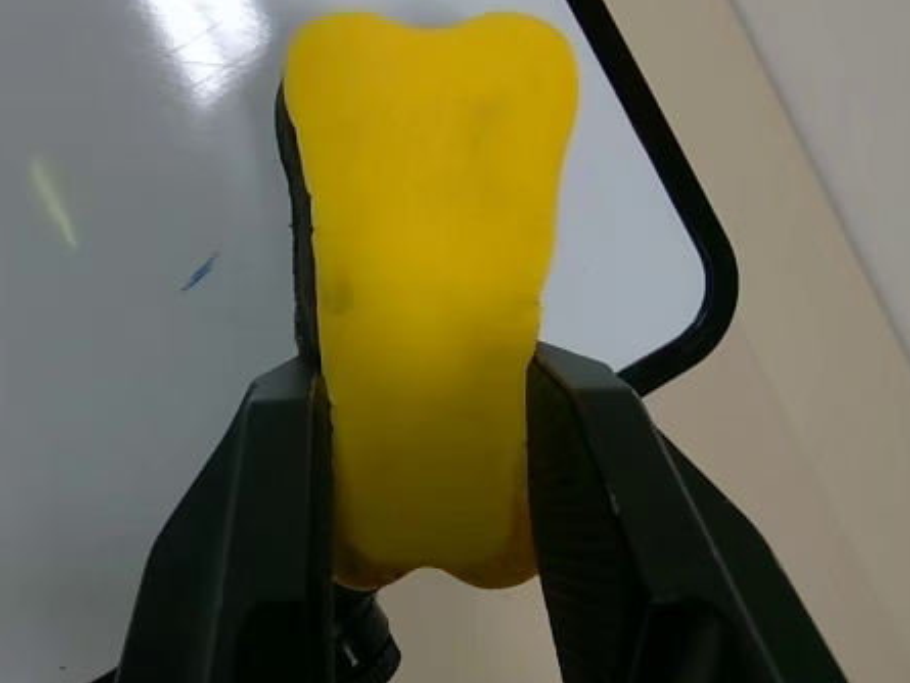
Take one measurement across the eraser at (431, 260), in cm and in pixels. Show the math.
Real size ≈ 6.4 cm
Edges: (431, 27), (431, 567)
Apparent size = 567 - 27 = 540 px
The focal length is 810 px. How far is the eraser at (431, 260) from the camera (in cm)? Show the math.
Depth = focal length × real size / apparent size = 810 × 6.4 / 540 = 9.6 cm
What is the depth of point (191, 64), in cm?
11.5
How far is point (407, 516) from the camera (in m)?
0.090
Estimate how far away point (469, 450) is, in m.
0.091
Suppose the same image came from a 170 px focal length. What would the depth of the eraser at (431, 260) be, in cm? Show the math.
Depth = focal length × real size / apparent size = 170 × 6.4 / 540 = 2.0 cm
